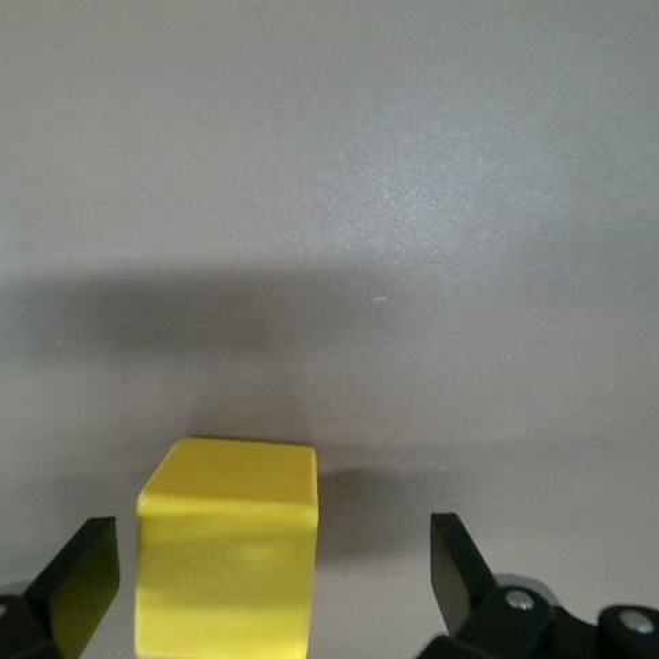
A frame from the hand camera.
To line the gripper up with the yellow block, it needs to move 1.0 cm to the left.
